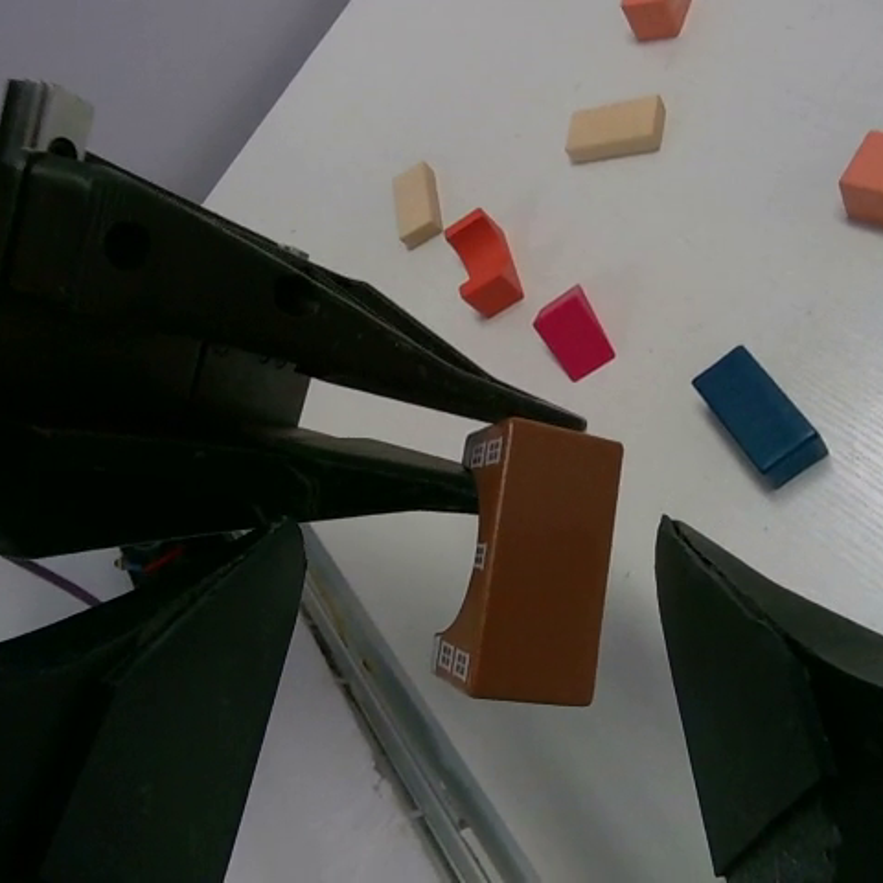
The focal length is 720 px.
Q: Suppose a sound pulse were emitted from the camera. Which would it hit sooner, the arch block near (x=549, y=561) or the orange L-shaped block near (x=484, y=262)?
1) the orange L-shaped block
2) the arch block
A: 2
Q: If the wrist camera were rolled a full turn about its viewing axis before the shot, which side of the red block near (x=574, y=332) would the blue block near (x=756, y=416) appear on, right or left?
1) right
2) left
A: 1
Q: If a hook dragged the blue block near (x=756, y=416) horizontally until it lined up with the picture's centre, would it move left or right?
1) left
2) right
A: 1
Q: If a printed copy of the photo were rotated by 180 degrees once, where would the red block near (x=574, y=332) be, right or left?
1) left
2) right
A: 1
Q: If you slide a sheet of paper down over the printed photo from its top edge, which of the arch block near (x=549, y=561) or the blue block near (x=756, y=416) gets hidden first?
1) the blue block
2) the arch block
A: 1
